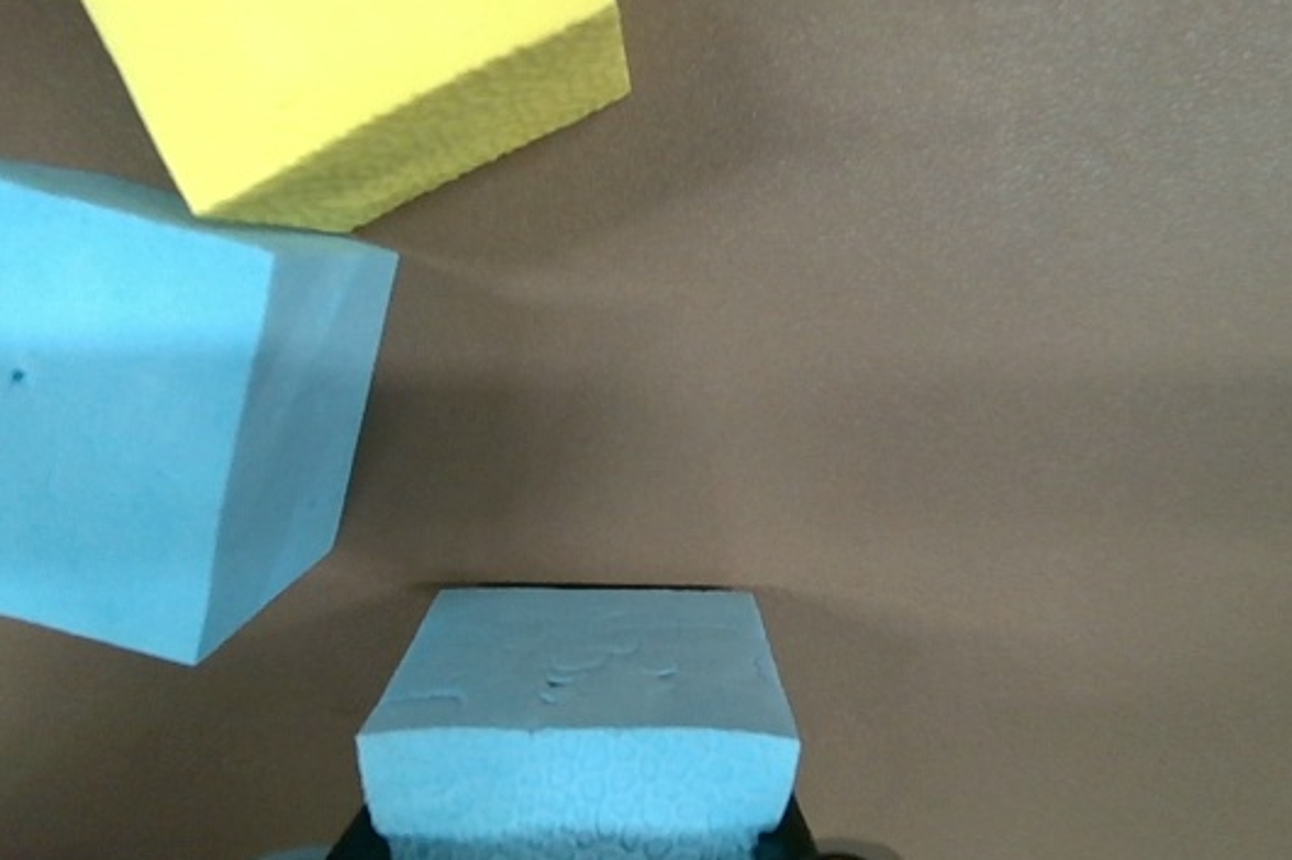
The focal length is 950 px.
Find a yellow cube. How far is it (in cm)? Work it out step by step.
Position in the image: (325, 18)
Opposite edges: (103, 46), (622, 46)
Apparent size = 622 - 103 = 519 px
True size: about 6.6 cm
Depth = focal length * true size / apparent size = 950 * 6.6 / 519 = 12.1 cm
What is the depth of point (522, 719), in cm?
12.6
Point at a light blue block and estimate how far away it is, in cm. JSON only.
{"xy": [578, 771], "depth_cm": 12.4}
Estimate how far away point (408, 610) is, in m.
0.19
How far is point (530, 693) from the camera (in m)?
0.14
